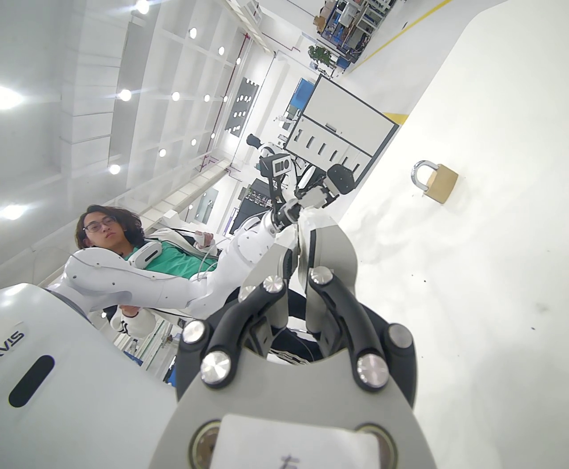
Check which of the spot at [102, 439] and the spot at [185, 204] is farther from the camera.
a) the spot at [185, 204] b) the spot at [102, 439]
a
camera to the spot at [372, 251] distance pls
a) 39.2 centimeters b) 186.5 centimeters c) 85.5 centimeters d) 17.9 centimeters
a
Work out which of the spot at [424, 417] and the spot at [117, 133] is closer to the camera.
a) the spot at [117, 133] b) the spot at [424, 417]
b
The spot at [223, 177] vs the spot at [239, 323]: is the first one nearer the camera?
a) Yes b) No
b
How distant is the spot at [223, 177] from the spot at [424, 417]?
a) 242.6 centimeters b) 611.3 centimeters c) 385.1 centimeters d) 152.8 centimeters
b
